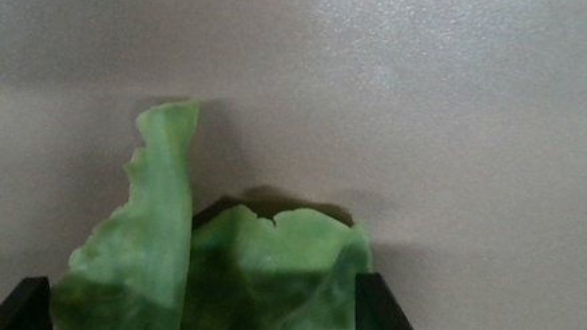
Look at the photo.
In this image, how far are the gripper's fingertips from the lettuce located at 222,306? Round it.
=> Approximately 2 centimetres
